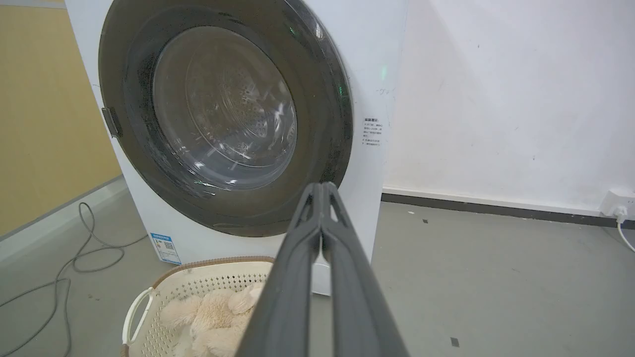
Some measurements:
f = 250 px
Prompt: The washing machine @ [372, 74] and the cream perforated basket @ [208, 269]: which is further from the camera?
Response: The cream perforated basket

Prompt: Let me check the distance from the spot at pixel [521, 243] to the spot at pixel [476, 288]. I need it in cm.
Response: About 32.3 cm

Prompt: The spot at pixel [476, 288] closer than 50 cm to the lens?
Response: No

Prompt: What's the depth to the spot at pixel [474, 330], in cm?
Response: About 57.8 cm

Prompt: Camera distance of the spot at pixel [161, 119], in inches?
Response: About 19.5 in

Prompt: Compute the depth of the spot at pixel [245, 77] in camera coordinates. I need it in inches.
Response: About 17.3 in

